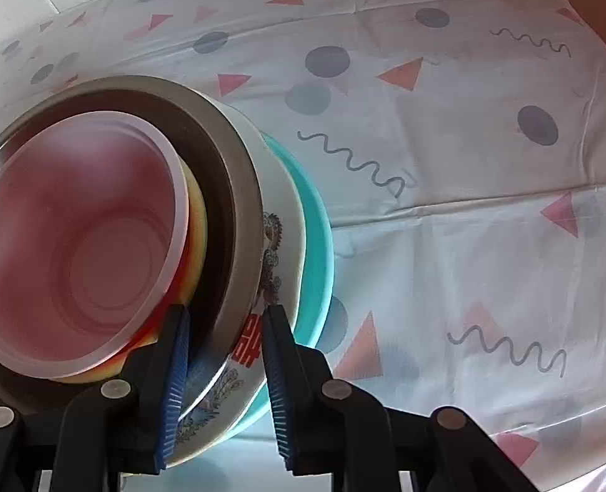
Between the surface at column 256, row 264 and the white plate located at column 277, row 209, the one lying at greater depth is the white plate located at column 277, row 209.
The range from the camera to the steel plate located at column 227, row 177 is 13.1 cm.
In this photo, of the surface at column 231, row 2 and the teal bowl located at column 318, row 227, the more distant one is the surface at column 231, row 2.
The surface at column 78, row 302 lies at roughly 16.2 cm from the camera.
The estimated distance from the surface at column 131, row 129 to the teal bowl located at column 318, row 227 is 9.6 cm.
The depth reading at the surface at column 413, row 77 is 23.0 cm.
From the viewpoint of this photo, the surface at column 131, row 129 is 13.7 cm away.
